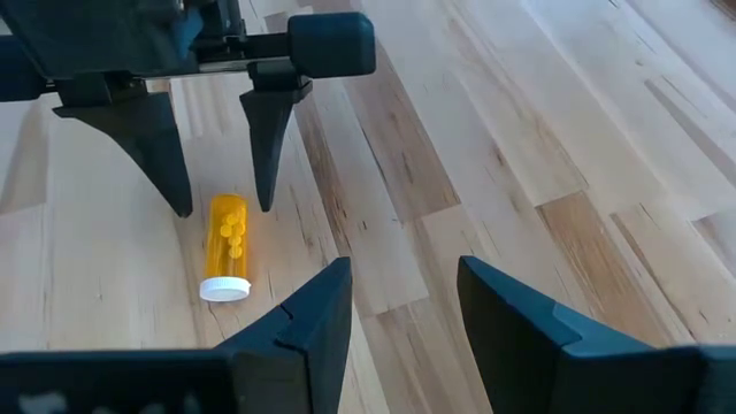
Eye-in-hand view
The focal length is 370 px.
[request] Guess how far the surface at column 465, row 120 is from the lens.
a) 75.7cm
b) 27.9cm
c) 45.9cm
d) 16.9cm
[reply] b
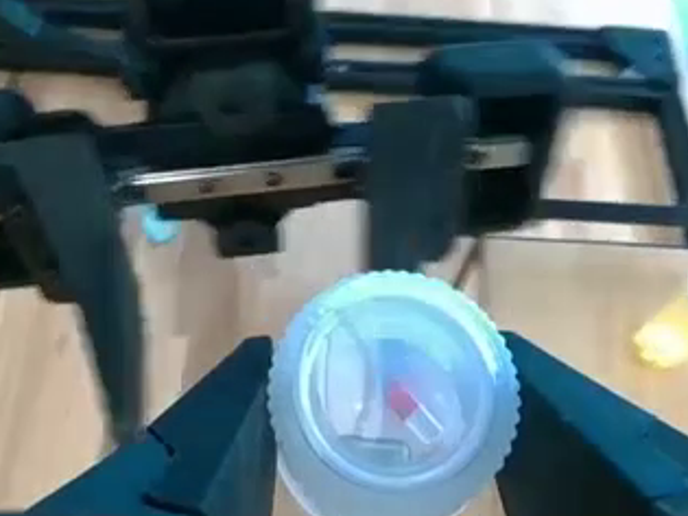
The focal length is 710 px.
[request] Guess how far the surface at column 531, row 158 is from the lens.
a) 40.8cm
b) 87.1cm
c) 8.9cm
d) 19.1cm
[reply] d
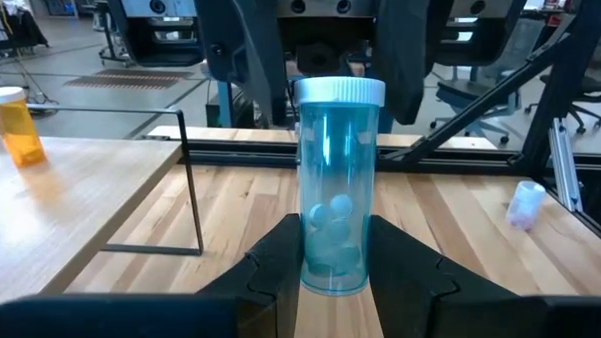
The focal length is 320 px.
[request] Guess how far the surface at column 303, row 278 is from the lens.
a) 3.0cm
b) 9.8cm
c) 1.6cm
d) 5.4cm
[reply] b
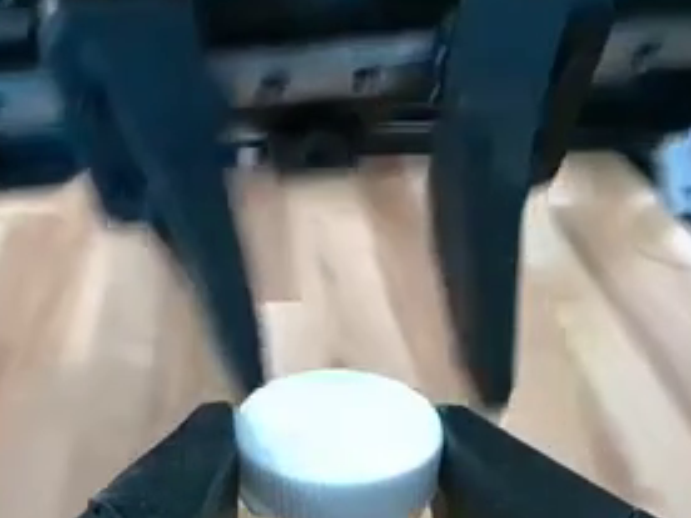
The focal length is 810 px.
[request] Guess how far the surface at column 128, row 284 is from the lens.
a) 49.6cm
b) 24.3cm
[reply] a
